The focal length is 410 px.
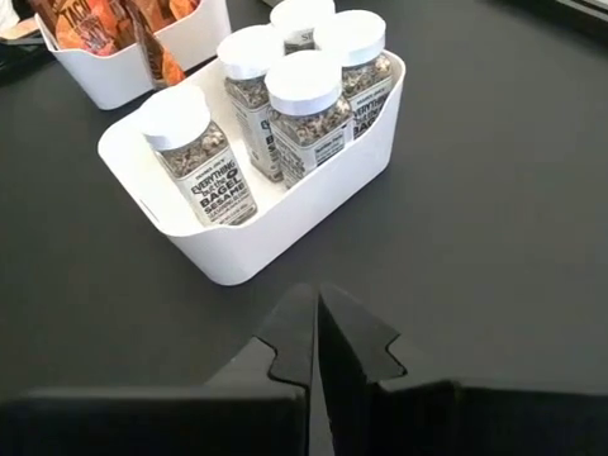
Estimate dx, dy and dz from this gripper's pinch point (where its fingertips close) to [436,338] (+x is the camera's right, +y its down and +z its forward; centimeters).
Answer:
(7.6, 4.7, 13.9)

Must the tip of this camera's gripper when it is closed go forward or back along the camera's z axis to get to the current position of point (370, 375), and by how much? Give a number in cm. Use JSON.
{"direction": "back", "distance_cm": 4.7}

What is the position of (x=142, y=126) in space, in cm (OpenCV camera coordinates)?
(-9.3, -5.9, 22.9)

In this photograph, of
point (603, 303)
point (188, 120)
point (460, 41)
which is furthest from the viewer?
point (460, 41)

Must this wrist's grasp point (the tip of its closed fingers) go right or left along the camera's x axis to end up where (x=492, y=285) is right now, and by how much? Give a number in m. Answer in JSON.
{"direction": "right", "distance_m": 0.114}

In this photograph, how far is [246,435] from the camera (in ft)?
0.114

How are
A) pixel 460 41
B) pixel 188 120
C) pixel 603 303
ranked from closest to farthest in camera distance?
pixel 188 120 → pixel 603 303 → pixel 460 41

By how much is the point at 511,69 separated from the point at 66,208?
42.2 centimetres

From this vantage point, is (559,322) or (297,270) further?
(297,270)

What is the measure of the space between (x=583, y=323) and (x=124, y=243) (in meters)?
0.323

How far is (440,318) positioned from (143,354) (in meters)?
0.195

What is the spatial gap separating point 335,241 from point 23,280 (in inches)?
10.32

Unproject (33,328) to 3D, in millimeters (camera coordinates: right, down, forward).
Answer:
(-208, 78, 296)

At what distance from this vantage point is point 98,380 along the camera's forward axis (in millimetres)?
264

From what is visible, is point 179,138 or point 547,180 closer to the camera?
point 179,138

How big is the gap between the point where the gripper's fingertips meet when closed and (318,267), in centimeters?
17.8

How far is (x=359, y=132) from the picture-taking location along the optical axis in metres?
0.281

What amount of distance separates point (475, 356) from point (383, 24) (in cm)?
20.2

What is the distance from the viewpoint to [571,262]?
10.34 inches

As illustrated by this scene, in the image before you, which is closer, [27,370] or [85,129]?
[27,370]

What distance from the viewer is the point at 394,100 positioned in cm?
27.1

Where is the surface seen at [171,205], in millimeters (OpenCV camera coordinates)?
(-109, -18, 328)

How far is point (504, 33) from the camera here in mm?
401

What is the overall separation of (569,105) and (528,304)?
0.596 ft

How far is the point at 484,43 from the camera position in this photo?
1.306ft

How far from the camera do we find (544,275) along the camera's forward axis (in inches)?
10.28

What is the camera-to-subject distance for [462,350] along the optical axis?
0.796 ft
